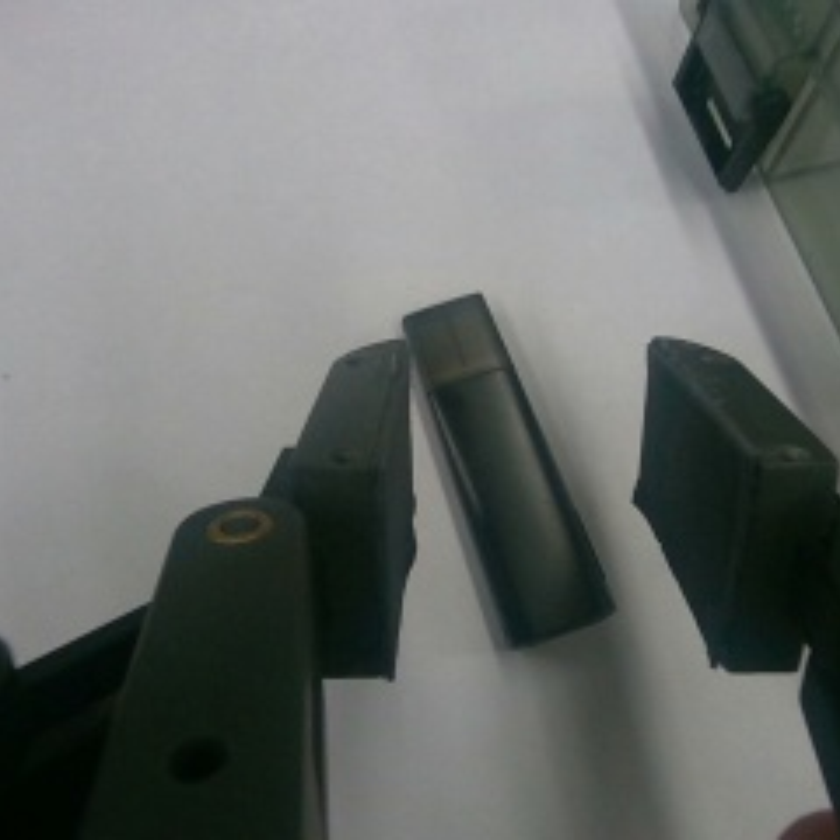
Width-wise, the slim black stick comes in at 16 mm.
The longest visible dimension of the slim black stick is 59 mm.
